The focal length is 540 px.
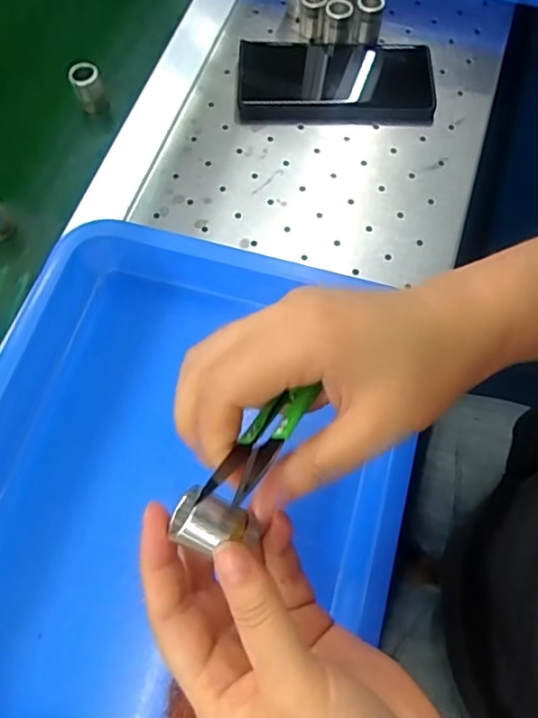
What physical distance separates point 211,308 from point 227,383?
0.208 metres

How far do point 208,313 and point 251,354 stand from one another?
20.4cm

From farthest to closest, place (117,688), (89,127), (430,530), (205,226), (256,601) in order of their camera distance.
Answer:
1. (430,530)
2. (89,127)
3. (205,226)
4. (117,688)
5. (256,601)

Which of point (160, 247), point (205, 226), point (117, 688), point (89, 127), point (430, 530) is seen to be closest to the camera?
point (117, 688)

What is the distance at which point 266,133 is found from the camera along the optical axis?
442mm

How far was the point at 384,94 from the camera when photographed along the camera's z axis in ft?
1.453

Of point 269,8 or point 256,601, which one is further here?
point 269,8

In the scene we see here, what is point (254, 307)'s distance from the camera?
383 millimetres

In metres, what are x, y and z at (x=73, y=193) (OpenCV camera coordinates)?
(-0.154, -0.130, 0.429)

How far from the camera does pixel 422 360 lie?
0.198 meters

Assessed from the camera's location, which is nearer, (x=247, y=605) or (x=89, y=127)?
(x=247, y=605)

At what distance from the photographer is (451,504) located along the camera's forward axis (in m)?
0.509

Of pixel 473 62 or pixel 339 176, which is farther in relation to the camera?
pixel 473 62

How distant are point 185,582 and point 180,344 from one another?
0.202 m

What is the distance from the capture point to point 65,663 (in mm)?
298

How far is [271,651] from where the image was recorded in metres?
0.179

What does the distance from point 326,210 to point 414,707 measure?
0.328m

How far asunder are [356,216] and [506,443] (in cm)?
26.3

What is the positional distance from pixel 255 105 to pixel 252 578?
382 millimetres

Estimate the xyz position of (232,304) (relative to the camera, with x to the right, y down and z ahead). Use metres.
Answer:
(-0.026, -0.039, 0.383)

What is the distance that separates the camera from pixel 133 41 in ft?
1.642

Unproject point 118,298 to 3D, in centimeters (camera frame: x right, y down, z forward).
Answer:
(-10.4, -4.2, 37.6)

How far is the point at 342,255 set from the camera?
400 millimetres
